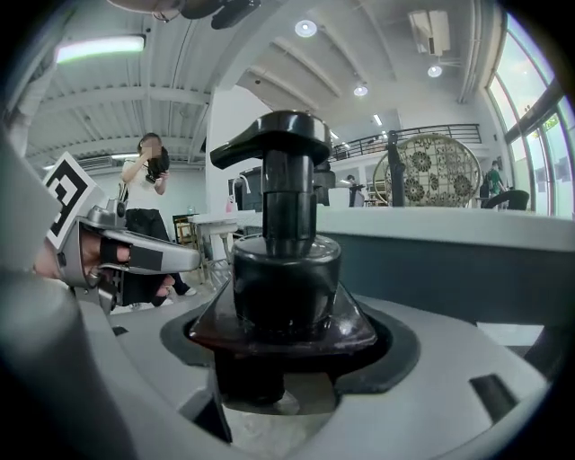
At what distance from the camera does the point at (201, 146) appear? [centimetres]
About 291.3 centimetres.
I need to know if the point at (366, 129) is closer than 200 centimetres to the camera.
No.
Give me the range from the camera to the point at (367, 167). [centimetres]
About 474.9 centimetres.
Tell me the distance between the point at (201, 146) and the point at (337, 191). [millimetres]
About 3970 millimetres.
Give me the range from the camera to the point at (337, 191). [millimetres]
About 476 millimetres.
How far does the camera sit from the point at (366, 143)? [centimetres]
About 462.4 centimetres.
